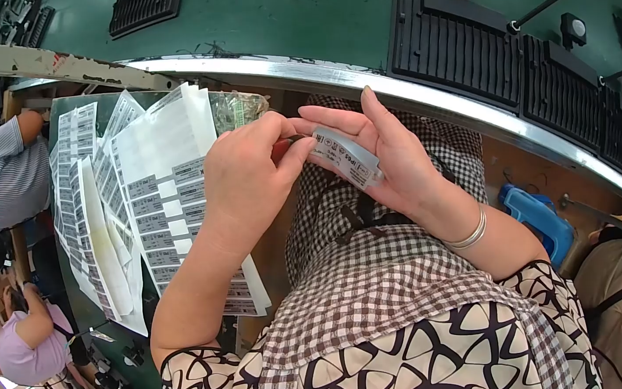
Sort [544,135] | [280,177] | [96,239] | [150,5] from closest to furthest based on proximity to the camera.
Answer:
1. [280,177]
2. [544,135]
3. [150,5]
4. [96,239]

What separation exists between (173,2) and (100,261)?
19.02 inches

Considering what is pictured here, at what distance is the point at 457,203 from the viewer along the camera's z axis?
22.6 cm

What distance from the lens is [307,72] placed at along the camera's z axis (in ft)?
1.00

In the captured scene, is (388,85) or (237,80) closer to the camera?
(388,85)

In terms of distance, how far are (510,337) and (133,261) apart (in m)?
0.52

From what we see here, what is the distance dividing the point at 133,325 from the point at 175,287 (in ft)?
0.91

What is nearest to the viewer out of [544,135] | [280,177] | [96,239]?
[280,177]

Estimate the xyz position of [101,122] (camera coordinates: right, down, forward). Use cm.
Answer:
(-36.4, -12.7, 35.4)

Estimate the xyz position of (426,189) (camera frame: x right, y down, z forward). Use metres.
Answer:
(0.101, -0.004, 0.220)

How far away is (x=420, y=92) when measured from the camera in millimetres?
283

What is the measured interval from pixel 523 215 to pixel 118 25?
125.2cm

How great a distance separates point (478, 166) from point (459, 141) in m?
0.07

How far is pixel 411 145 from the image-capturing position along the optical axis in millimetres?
216

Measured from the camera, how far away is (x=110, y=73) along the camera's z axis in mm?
263

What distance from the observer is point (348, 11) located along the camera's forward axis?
28.4cm

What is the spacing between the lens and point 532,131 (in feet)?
0.83

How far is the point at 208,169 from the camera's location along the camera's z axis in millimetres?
224

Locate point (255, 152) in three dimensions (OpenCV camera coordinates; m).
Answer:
(-0.042, -0.032, 0.203)

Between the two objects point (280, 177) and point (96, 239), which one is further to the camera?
point (96, 239)

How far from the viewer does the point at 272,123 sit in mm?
213

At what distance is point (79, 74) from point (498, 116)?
0.52 m

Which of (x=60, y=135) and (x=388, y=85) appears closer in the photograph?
(x=388, y=85)
